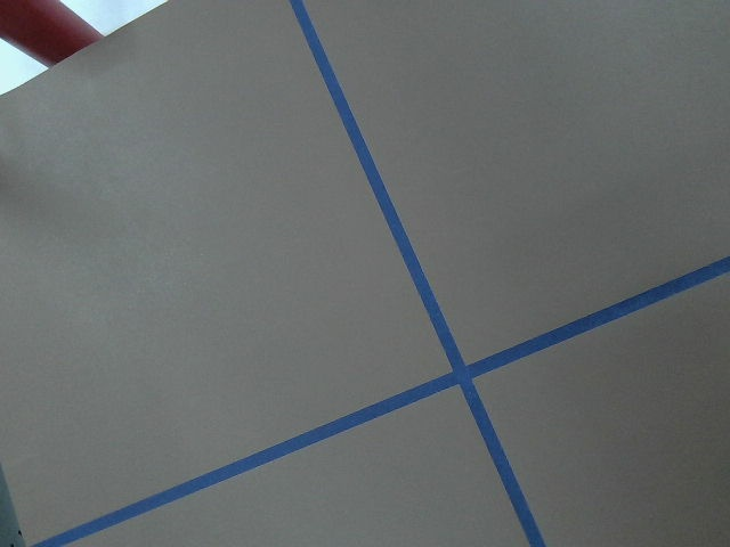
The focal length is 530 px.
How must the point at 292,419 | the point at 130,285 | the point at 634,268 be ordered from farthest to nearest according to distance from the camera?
the point at 130,285, the point at 292,419, the point at 634,268

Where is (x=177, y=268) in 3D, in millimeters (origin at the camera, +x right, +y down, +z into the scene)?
(-158, -7, 445)

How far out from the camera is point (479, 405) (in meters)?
0.39

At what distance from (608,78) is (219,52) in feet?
1.03

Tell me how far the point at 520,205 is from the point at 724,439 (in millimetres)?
212

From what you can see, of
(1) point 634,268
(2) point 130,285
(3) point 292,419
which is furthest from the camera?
(2) point 130,285

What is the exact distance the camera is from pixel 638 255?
0.38 m

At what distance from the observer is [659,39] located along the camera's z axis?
0.39 metres

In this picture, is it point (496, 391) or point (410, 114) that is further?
point (410, 114)

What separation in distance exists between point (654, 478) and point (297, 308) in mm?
284

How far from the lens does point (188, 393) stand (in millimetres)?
433

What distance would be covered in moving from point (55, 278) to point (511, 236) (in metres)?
0.39

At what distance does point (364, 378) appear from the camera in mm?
408

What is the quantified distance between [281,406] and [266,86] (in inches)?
10.40

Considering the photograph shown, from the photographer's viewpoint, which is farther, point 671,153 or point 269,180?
point 269,180

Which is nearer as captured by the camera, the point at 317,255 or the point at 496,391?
the point at 496,391

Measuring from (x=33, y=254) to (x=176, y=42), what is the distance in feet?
0.74

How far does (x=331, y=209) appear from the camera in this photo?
42.5cm

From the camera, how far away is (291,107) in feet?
1.44

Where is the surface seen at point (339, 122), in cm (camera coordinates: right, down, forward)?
(-2.1, -12.5, 43.0)

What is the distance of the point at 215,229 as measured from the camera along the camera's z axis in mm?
442

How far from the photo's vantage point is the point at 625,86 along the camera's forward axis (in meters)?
0.39

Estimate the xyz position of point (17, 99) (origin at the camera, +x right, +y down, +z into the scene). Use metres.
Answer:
(-0.323, -0.165, 0.490)
